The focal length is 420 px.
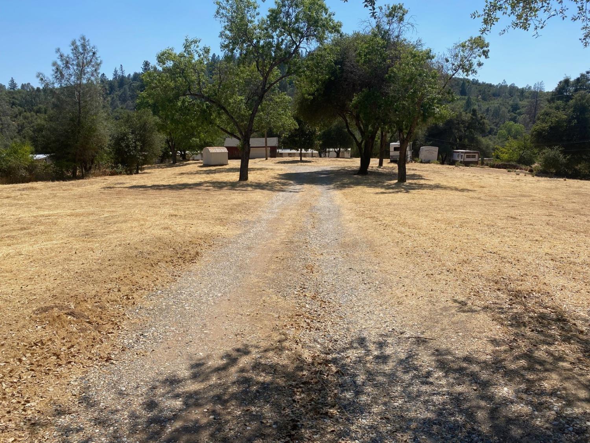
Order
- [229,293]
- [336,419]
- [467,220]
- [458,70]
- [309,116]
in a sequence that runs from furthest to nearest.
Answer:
1. [309,116]
2. [458,70]
3. [467,220]
4. [229,293]
5. [336,419]

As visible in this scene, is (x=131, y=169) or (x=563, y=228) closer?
(x=563, y=228)

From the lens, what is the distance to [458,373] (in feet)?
13.9

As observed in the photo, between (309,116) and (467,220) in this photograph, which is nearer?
(467,220)

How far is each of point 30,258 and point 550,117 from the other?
54713mm

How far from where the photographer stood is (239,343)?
193 inches

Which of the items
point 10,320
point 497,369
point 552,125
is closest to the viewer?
point 497,369

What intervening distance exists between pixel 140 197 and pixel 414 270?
46.3 feet

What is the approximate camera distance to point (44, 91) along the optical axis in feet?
102

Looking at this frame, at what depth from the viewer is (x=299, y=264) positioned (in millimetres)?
8266

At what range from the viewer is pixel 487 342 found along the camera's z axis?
4902 mm

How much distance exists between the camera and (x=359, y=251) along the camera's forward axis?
9344mm

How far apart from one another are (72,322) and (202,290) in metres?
1.97

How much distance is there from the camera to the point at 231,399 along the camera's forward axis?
3.82 metres

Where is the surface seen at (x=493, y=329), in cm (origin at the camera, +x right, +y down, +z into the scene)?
(250, 136, 525)

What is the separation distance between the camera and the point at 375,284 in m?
7.11

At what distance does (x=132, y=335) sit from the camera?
5105 mm

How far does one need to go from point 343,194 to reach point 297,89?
10915 mm

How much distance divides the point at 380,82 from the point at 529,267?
71.4 feet

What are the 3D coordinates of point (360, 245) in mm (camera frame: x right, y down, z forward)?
(1568, 571, 9906)

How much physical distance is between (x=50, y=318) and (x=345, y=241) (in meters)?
6.81

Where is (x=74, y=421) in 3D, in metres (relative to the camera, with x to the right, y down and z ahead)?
(-1.83, 1.66, 3.45)
